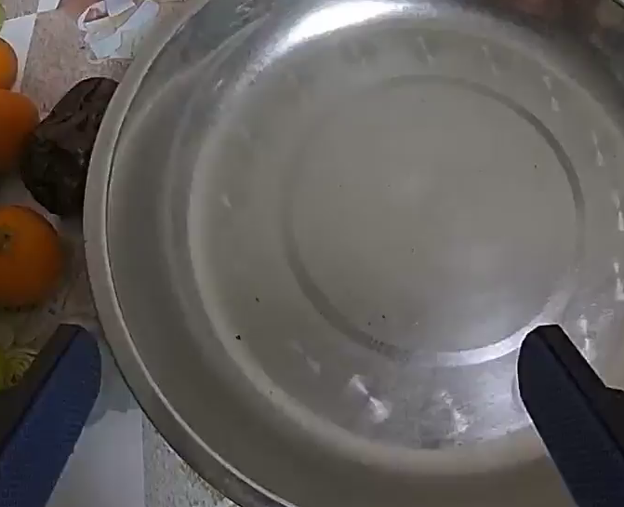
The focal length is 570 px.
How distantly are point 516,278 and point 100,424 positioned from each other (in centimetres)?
15.2

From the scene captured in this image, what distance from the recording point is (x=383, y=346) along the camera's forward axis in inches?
7.38

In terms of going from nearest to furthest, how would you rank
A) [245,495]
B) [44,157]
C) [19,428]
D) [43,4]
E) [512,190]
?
[19,428]
[245,495]
[44,157]
[512,190]
[43,4]

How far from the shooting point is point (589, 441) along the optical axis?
82mm

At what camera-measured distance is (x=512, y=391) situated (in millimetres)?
181

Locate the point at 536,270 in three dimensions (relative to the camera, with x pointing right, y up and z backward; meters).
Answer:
(0.080, -0.008, -0.194)

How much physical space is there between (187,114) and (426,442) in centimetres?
14.2

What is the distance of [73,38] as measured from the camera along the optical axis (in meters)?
0.236

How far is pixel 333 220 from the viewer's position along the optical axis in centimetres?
20.3

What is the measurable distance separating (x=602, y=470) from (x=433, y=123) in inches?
6.36

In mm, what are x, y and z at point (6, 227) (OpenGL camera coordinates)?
(-103, 6, -174)

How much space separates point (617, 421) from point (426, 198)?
0.135 meters

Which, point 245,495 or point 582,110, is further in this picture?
point 582,110

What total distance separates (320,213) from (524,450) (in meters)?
0.109

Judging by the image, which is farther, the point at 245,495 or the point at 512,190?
the point at 512,190

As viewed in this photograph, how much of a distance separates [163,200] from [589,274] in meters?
0.155

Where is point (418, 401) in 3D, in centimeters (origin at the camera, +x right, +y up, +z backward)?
(3.4, -4.9, -18.1)

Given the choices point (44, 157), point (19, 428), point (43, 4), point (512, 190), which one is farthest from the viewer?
point (43, 4)

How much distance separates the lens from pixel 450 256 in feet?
0.647

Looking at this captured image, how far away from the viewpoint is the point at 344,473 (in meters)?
0.161

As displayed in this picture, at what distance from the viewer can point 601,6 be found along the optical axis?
199mm

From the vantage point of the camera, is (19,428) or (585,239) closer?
(19,428)

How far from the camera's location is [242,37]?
0.213 metres
